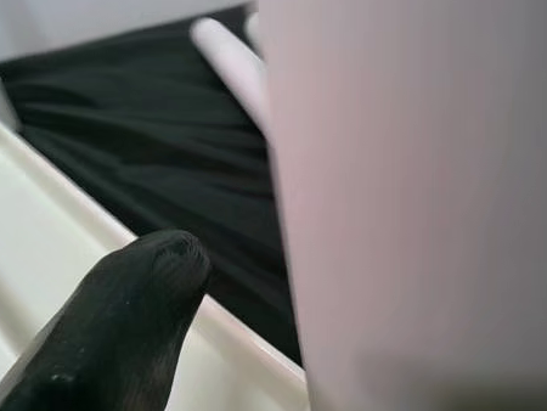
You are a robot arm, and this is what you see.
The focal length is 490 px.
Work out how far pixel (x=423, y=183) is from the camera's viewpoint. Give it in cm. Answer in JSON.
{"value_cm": 5.7}
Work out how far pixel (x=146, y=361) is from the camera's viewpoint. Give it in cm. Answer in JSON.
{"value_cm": 7.0}
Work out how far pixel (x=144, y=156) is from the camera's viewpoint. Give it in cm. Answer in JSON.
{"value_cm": 31.2}
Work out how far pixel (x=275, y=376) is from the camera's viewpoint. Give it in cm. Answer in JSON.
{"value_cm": 15.7}
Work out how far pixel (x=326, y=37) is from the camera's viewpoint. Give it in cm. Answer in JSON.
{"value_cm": 6.0}
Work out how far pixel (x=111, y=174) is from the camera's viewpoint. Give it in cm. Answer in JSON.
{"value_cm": 30.3}
